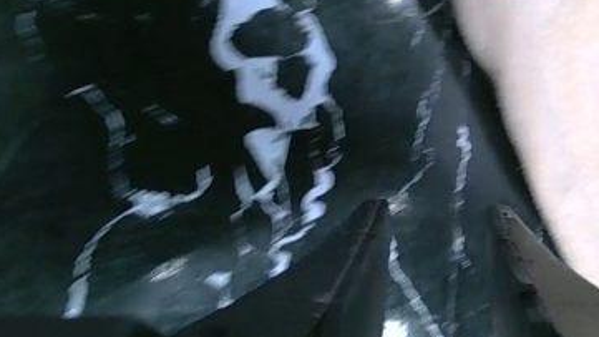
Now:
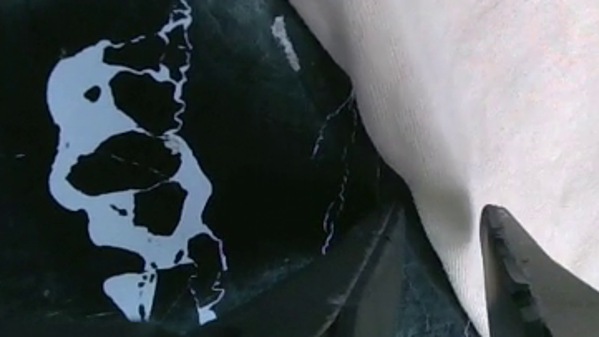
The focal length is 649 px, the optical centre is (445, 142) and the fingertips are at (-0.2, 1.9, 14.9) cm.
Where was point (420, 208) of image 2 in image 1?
[501, 106]
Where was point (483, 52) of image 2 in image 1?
out of view
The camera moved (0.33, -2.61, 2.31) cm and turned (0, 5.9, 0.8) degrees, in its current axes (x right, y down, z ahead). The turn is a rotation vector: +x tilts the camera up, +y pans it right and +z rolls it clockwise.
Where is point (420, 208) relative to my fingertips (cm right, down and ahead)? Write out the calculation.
Match in image 1: (501, 106)
Lens distortion: small
With the camera's turn undone = (501, 106) rotated by (0, -5.9, -0.8) degrees = (434, 106)
Shift in y = 106 − 208 = -102 px
Pixels from centre = 106 − 142 = -36 px
Depth = (focal length × move down − pixels from centre × move ahead) ÷ shift = (649 × (-2.61) − (-36) × 2.31) ÷ (-102) = (-1693.89 − (-83.16)) ÷ (-102) = -1610.73 ÷ (-102) = 15.8 cm
Right of the camera = (x − centre x) × depth ÷ focal length = (420 − 445) × 15.8 ÷ 649 = -0.6 cm
Down from the camera = (y − centre y) × depth ÷ focal length = (208 − 142) × 15.8 ÷ 649 = 1.6 cm
From the fingertips = (right, down, depth) − fingertips = (-0.6, 1.6, 15.8) − (-0.2, 1.9, 14.9) = (-0.4, -0.3, 0.9) cm
Between the fingers? maybe
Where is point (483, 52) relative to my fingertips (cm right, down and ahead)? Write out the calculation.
Match in image 1: out of view, so can't triangulate
Depth ≈ 15.0 cm
Right of the camera = (x − centre x) × depth ÷ focal length = (483 − 445) × 15.0 ÷ 649 = 0.9 cm
Down from the camera = (y − centre y) × depth ÷ focal length = (52 − 142) × 15.0 ÷ 649 = -2.1 cm
From the fingertips = (right, down, depth) − fingertips = (0.9, -2.1, 15.0) − (-0.2, 1.9, 14.9) = (1.1, -4.0, 0.1) cm
Between the fingers? no
